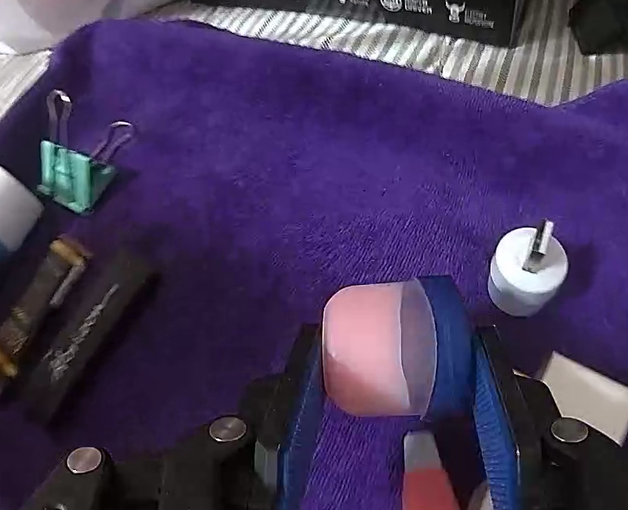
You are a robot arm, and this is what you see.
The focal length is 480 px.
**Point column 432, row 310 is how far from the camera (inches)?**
Roughly 4.3in from the viewpoint.

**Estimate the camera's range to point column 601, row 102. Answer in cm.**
15.1cm or so.

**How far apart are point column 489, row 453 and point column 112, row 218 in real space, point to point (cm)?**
18.0cm

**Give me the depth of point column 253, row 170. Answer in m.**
Roughly 0.200m.

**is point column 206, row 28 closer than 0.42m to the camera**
yes

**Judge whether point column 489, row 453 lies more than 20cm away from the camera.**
no

